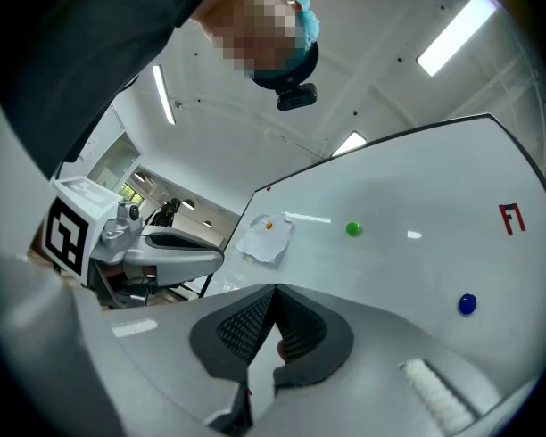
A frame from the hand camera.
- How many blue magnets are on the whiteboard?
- There is one blue magnet on the whiteboard.
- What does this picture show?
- A gripper with dark, textured fingertips is in front of a whiteboard that holds round magnets and a piece of paper, in a room with bright ceiling lights.
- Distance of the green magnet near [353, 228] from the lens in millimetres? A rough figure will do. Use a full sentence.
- The distance between the camera and the green magnet near [353, 228] comes out to 272 mm.
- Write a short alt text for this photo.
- Wide-angle view from a gripper facing a whiteboard with colored magnets and a pinned piece of paper.
